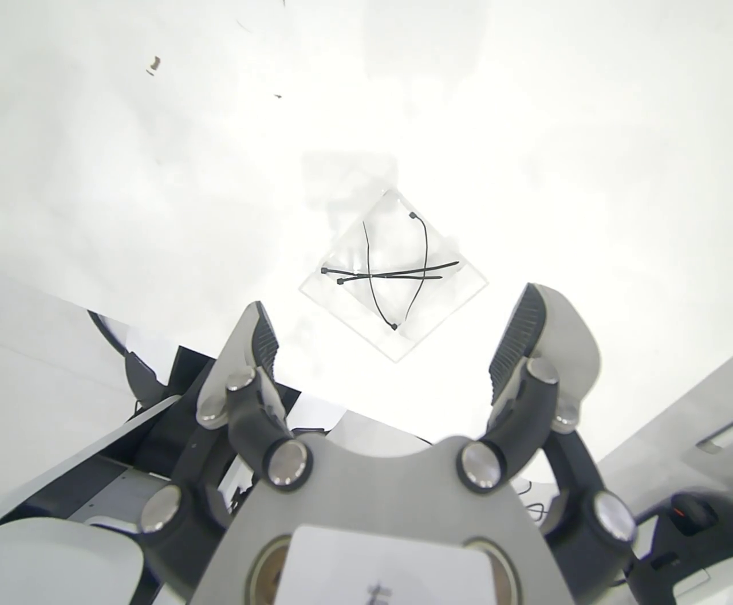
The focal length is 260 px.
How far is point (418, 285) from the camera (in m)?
0.218
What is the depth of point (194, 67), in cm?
16.5
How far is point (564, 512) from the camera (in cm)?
6.6
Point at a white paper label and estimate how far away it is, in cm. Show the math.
Pixel: (329, 566)
Opposite edges: (284, 565), (490, 565)
Size in pixels = 490 − 284 = 206 px
True size ≈ 3.4 cm
Depth = focal length × true size ÷ size in pixels = 260 × 3.4 ÷ 206 = 4.3 cm
